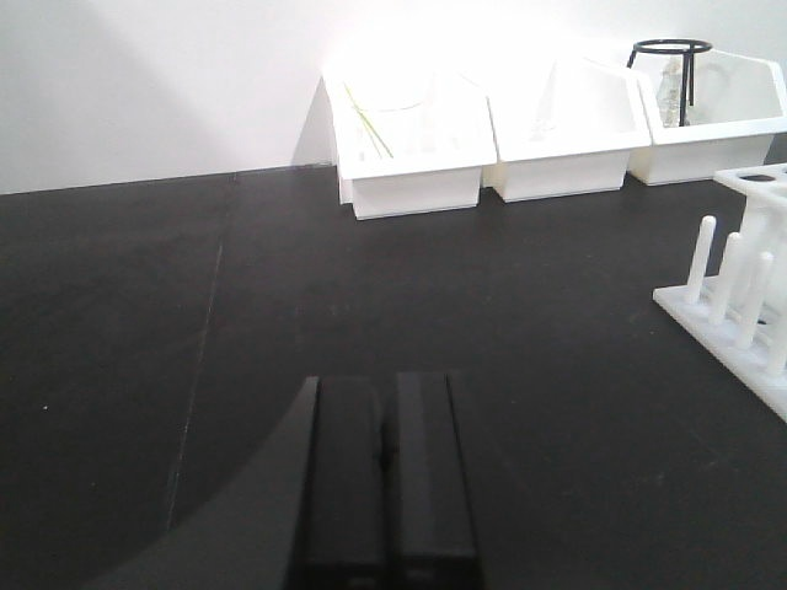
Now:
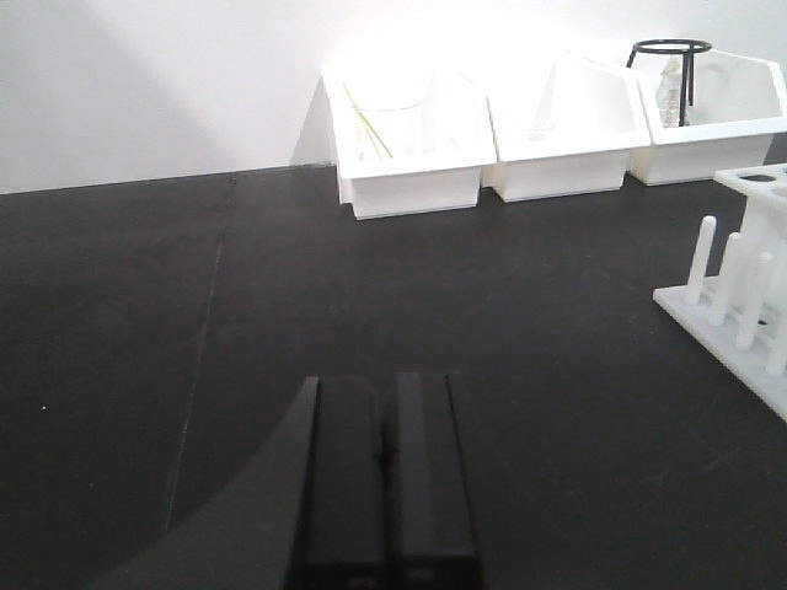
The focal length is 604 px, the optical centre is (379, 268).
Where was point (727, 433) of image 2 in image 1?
[726, 432]
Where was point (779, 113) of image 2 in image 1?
[779, 113]
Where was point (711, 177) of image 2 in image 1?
[711, 177]
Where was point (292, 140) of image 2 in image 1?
[292, 140]
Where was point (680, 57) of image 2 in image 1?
[681, 57]
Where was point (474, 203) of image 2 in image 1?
[474, 203]
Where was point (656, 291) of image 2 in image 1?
[655, 291]
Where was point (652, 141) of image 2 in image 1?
[652, 141]
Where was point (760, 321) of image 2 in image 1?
[759, 321]
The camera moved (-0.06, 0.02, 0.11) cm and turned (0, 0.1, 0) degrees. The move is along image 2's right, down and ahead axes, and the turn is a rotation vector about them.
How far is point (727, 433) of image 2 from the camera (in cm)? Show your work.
Same point in image 1: (726, 432)
Lens distortion: small
With the camera's turn undone = (726, 432) rotated by (0, -0.1, 0) degrees = (725, 432)
Shift in x = 725 - 727 = -2 px, too small to triangulate
Depth by eye ≈ 33.5 cm
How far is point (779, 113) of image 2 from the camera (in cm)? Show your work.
Same point in image 1: (779, 113)
Lens distortion: small
With the camera's turn undone = (779, 113) rotated by (0, -0.1, 0) degrees = (777, 113)
Shift in x = 777 - 779 = -2 px, too small to triangulate
Depth by eye ≈ 63.1 cm
